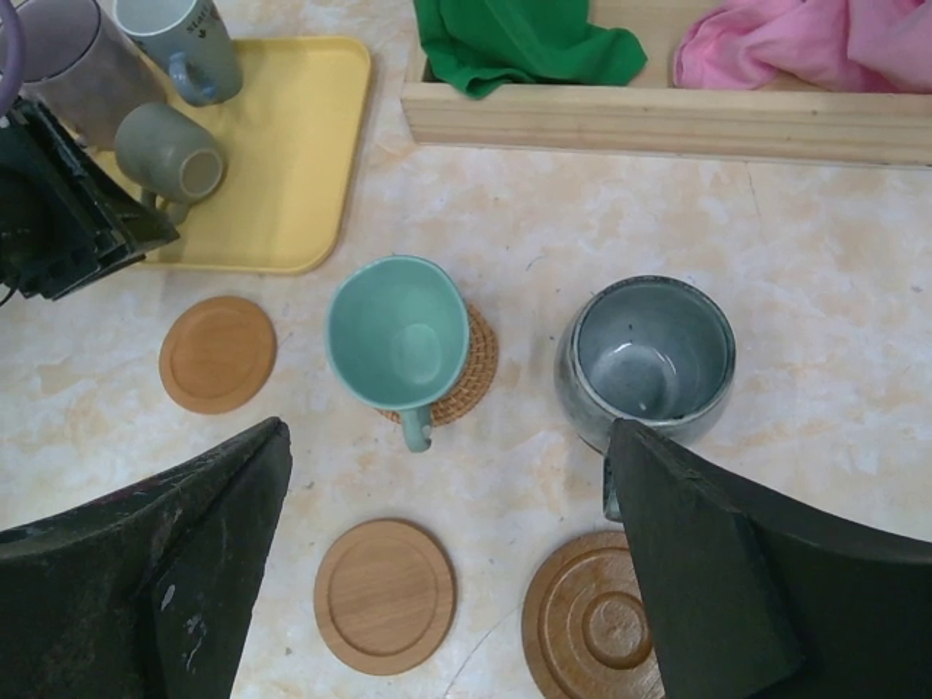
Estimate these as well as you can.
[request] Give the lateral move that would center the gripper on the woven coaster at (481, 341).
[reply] 0.6 inches right.
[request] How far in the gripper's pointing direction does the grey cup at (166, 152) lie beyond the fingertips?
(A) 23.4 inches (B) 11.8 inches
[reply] B
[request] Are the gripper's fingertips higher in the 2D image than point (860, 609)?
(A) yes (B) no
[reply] A
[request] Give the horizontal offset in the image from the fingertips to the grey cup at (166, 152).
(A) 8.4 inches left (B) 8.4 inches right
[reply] A
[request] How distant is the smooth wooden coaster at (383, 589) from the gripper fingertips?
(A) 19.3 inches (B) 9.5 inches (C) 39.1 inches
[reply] B
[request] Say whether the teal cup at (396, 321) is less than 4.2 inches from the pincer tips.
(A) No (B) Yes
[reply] A
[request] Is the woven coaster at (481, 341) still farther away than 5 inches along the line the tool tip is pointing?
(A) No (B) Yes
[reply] B
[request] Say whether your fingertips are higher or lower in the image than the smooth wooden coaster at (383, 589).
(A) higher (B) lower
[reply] A
